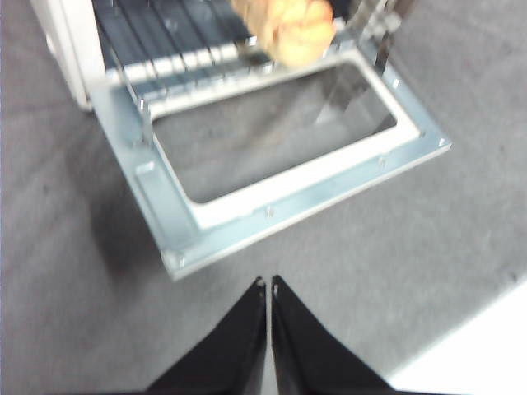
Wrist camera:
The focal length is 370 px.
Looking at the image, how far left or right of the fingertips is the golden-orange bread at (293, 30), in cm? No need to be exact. 2cm to the right
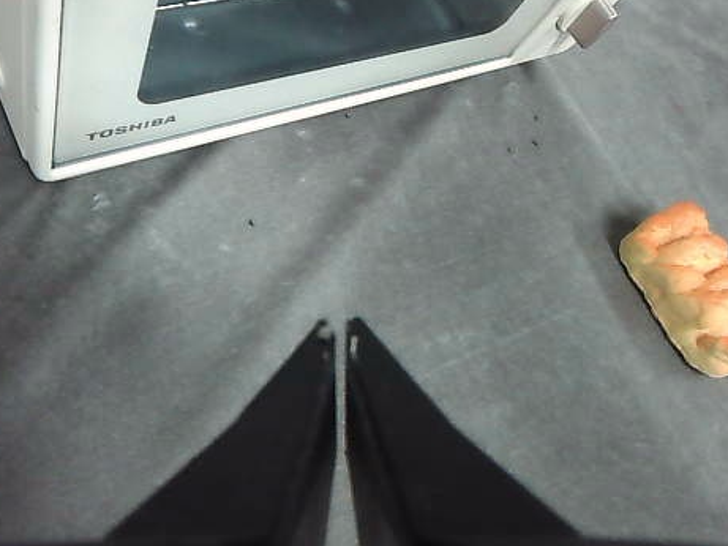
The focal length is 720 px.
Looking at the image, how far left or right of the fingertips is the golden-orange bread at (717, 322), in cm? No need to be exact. 21cm to the right
